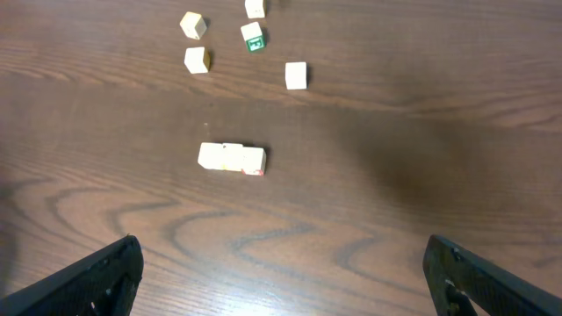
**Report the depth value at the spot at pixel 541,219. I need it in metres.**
Roughly 0.34 metres.

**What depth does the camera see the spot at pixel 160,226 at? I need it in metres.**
About 0.40 metres from the camera.

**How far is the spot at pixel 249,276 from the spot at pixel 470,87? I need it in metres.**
It's about 0.41 metres.

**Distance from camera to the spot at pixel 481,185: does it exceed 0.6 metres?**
No.

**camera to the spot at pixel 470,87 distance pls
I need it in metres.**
Depth: 0.41 metres.

